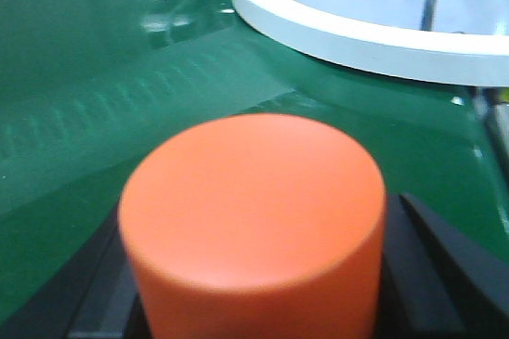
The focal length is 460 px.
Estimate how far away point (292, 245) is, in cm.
7.1
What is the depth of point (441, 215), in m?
0.284
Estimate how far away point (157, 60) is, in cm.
47.2
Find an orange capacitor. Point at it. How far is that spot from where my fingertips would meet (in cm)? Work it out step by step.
Where the fingertips would meet: at (267, 220), depth ≈ 12.0 cm
Orange capacitor: at (252, 214), depth ≈ 7.6 cm
Forward = object depth − fingertip depth = 7.6 − 12.0 = -4.4 cm
Right of the fingertips ≈ -0.3 cm
Down from the fingertips ≈ -1.2 cm
Straight-line distance = √(forward² + right² + down²) = √((-4.4)² + (-0.3)² + (-1.2)²) = 4.6 cm
